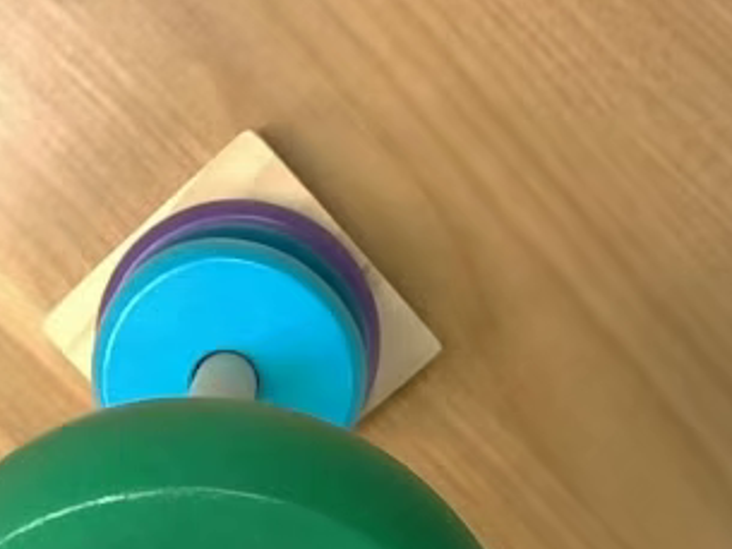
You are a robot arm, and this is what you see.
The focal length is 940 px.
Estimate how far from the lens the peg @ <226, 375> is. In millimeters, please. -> 196 millimeters
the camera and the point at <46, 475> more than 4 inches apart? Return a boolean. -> false
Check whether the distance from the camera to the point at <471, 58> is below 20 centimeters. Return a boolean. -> false
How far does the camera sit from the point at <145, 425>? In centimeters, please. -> 8.0 centimeters
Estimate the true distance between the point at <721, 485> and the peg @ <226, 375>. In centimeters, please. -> 18.4 centimeters
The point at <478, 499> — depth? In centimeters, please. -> 30.0 centimeters
